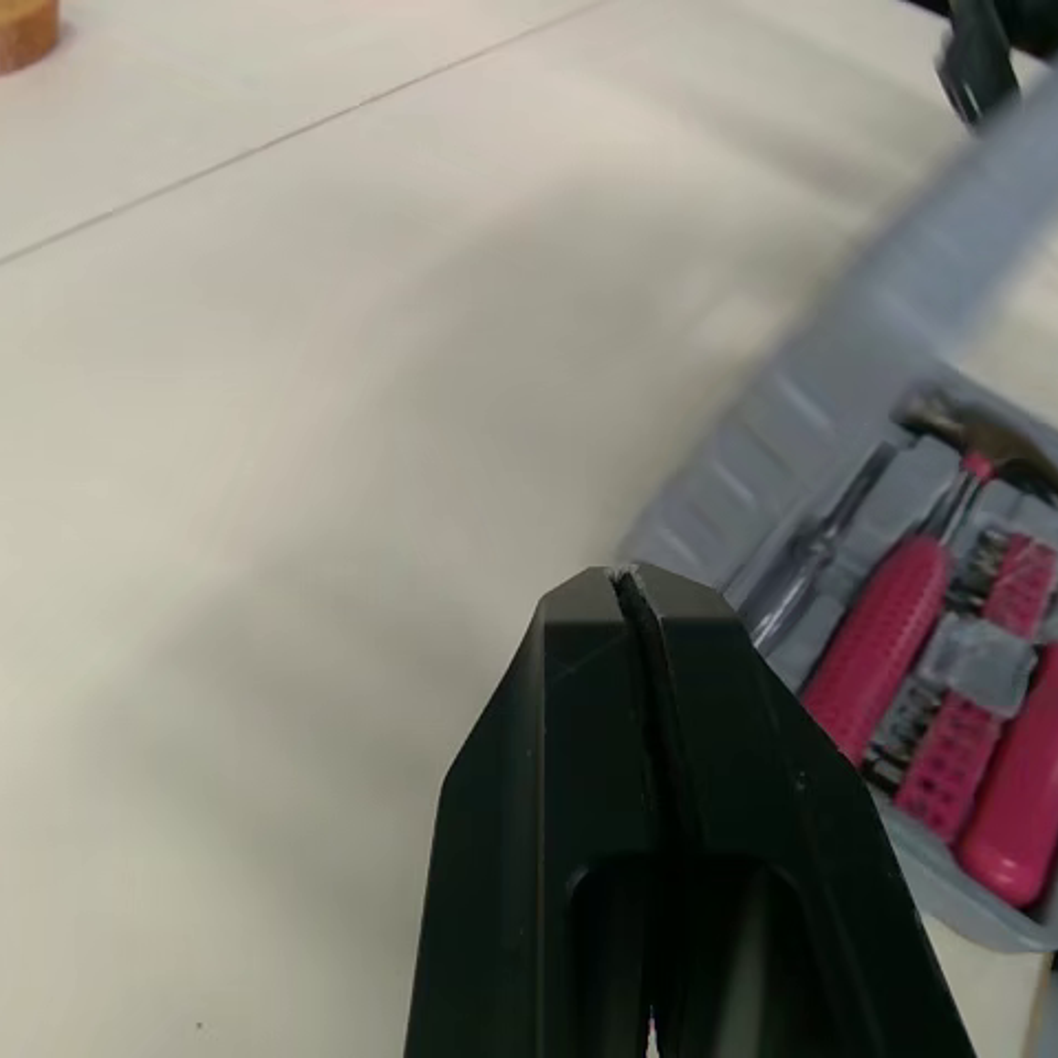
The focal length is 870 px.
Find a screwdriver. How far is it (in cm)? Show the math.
Position in the image: (856, 682)
Edge pixels: (869, 583), (935, 618)
Apparent span = sqrt((935 - 869)^2 + (618 - 583)^2) = 75 px
Physical span: about 2.2 cm
Distance = focal length * physical span / apparent span = 870 * 2.2 / 75 = 25.5 cm
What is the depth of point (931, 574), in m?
0.272
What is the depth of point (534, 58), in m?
0.478
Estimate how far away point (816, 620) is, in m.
0.259
